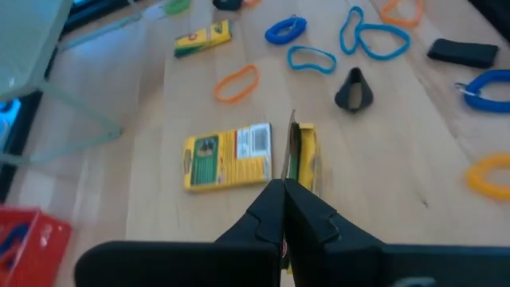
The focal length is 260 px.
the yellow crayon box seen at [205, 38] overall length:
10 centimeters.
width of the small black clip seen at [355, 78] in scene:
4 centimeters.
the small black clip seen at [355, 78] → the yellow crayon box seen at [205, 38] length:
25 centimeters.
